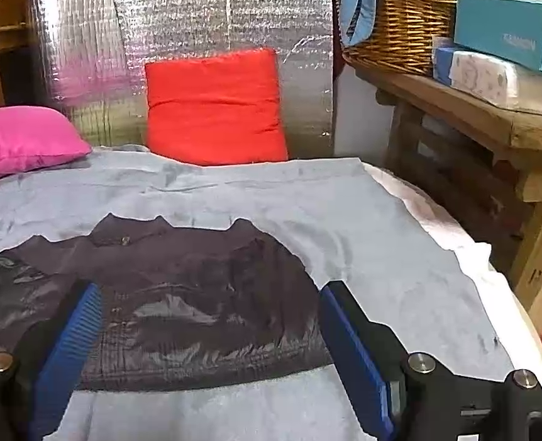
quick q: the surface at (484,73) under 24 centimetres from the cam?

no

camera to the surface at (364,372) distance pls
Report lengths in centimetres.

8.8 centimetres

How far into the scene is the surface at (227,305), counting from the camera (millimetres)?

440 millimetres

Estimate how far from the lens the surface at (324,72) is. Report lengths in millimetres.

1138 millimetres

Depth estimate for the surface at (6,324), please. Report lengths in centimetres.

37.9 centimetres

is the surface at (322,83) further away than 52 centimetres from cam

yes

